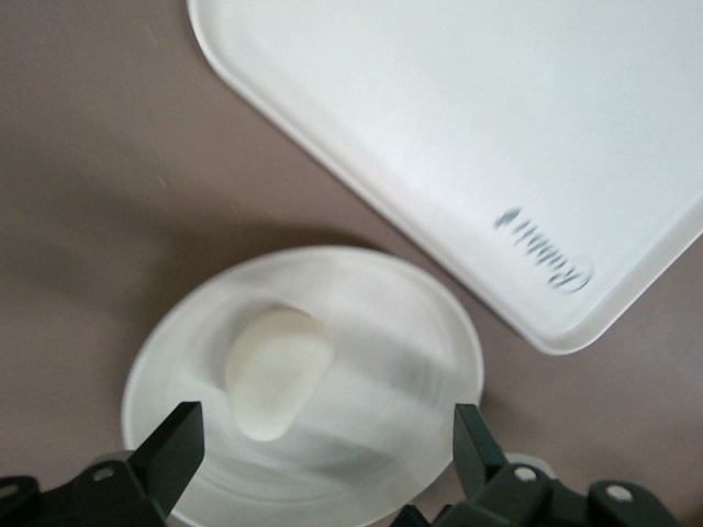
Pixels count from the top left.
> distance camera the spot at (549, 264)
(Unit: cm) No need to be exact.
25 cm or so.
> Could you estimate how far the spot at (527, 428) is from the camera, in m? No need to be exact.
Estimated at 0.31 m.
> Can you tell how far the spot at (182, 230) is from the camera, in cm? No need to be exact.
Approximately 20 cm.
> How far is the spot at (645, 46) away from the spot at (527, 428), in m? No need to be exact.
Just about 0.25 m.
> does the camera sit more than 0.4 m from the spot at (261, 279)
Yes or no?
No
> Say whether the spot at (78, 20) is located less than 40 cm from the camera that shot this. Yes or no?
Yes
